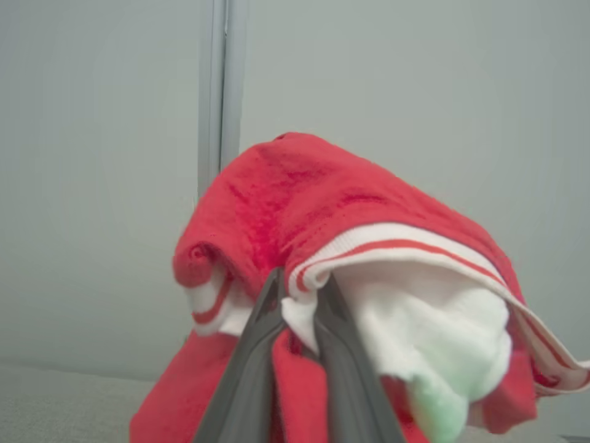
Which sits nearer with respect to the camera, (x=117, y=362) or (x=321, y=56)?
(x=321, y=56)

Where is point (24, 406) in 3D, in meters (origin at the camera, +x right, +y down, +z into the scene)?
(-0.257, 0.175, 0.266)

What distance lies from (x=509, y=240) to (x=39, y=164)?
850 millimetres

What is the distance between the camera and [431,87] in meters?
0.494

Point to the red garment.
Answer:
(332, 196)

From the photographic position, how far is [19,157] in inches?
21.31

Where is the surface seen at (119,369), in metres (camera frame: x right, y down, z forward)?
(-0.377, 0.318, 0.624)

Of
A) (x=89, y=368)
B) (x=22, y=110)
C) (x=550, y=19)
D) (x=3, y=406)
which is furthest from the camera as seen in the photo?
(x=89, y=368)

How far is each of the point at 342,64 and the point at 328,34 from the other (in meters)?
0.047

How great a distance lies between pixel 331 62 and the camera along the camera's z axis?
494mm

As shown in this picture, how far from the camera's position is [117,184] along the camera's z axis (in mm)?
547

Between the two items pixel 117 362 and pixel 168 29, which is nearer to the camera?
pixel 168 29

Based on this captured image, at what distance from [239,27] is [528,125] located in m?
0.486

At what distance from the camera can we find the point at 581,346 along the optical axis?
0.569 metres

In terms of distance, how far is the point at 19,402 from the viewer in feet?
0.883

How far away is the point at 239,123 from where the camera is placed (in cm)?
52.4

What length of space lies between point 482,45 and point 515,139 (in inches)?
6.18

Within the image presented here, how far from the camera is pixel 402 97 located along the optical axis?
0.500m
